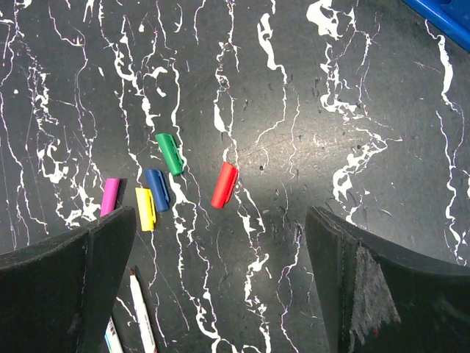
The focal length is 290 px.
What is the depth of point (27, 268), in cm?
7.0
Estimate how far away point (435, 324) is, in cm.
6.0
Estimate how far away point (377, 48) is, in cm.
24.7
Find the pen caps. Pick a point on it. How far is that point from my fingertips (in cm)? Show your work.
Where the fingertips would meet: at (219, 211), depth ≈ 14.9 cm
Pen caps: at (225, 184), depth ≈ 26.0 cm
Forward = object depth − fingertip depth = 26.0 − 14.9 = 11.1 cm
Right of the fingertips ≈ -0.1 cm
Down from the fingertips ≈ -1.2 cm
Distance = √(forward² + right² + down²) = √(11.1² + (-0.1)² + (-1.2)²) = 11.2 cm
